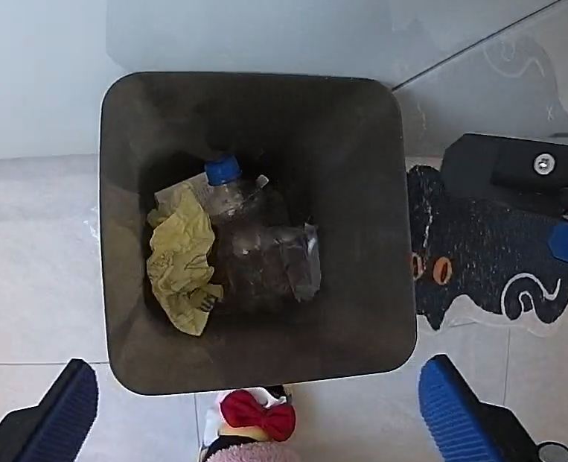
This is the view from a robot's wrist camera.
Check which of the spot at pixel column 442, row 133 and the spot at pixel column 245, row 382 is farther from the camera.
spot at pixel column 442, row 133
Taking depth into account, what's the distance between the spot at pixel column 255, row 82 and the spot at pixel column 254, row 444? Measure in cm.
43.1
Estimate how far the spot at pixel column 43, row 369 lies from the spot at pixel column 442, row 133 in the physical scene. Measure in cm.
60.3
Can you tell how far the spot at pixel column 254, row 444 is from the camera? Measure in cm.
52.5
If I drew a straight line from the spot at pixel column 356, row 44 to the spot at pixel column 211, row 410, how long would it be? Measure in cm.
53.9
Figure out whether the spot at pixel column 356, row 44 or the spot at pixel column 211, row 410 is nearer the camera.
spot at pixel column 356, row 44
